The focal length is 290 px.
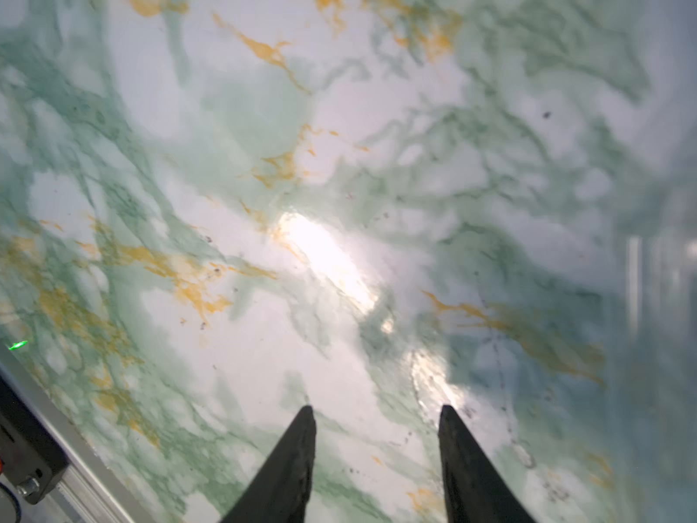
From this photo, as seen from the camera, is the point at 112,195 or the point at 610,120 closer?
the point at 610,120

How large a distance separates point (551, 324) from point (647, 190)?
1.63 inches

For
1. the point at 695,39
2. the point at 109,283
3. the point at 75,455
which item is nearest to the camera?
the point at 695,39

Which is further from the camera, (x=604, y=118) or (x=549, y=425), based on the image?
(x=549, y=425)

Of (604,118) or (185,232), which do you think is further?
(185,232)

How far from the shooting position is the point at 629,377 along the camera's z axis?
0.083 m

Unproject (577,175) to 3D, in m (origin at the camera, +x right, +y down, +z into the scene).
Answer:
(0.062, -0.022, 0.076)

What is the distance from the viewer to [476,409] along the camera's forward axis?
0.334 feet

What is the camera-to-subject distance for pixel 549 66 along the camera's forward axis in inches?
2.84

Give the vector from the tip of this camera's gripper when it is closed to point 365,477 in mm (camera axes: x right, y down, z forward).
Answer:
(1, 38, 32)

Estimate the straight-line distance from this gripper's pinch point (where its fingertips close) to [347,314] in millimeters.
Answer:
35

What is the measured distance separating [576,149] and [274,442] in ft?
0.522

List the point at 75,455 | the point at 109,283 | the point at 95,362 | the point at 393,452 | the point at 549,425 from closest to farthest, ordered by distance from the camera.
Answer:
the point at 549,425
the point at 393,452
the point at 109,283
the point at 95,362
the point at 75,455

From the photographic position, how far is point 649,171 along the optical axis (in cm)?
7.0

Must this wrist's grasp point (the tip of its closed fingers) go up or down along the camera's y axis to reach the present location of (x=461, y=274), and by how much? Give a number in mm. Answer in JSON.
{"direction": "up", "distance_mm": 45}

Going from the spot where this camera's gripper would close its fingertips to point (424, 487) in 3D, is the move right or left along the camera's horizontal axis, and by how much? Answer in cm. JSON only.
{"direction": "right", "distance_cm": 2.4}

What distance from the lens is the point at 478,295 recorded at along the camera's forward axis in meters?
0.092

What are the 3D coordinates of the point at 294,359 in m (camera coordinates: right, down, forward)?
(-0.022, 0.038, 0.125)

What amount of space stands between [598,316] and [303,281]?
0.096 m

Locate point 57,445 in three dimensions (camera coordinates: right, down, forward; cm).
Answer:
(-20.6, 12.1, 22.3)

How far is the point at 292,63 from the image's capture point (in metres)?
0.095

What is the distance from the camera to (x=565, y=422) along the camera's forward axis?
0.304 feet

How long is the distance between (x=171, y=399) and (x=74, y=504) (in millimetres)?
164

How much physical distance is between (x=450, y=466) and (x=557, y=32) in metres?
0.105

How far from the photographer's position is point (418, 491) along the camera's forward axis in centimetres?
11.9

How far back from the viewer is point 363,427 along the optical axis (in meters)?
0.121

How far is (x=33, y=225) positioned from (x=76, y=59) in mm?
87
